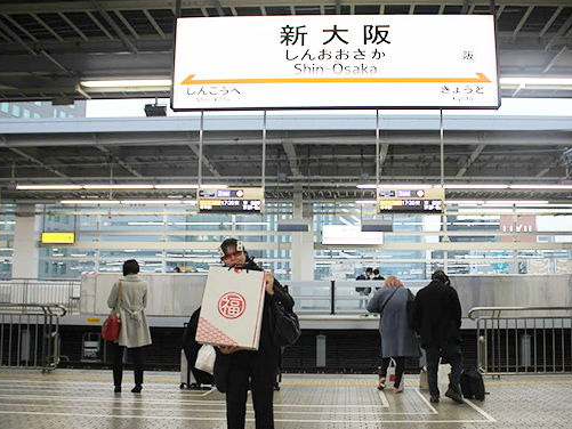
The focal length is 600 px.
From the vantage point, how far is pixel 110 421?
592 centimetres

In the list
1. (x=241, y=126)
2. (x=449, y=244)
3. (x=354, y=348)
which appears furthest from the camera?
(x=449, y=244)

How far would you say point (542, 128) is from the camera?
54.0ft

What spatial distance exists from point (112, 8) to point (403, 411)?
19.1 ft

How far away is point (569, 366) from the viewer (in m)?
13.3

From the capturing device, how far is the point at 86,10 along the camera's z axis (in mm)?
7462

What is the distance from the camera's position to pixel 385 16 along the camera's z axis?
255 inches

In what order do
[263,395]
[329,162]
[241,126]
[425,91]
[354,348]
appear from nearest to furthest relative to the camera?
[263,395] → [425,91] → [354,348] → [241,126] → [329,162]

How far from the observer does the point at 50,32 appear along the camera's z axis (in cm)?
839

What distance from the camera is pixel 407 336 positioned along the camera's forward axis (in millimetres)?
7621

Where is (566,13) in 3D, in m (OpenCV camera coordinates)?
(3.55, -2.55, 7.46)

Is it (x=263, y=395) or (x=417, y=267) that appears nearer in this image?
(x=263, y=395)

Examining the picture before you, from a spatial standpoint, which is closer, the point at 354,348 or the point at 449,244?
the point at 354,348

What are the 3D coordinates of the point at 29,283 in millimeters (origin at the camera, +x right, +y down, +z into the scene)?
(-7668, 2076, 18477)

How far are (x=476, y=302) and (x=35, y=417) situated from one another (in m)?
11.4

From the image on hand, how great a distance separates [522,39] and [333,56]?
329cm

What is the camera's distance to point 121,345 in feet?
25.1

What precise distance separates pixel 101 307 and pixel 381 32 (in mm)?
11661

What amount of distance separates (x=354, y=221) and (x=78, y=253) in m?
12.6

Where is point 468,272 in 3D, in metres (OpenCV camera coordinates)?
(8.02, 2.53, 25.92)

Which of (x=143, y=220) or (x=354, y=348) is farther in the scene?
(x=143, y=220)

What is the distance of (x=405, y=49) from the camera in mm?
6365

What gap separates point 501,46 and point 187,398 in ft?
20.3
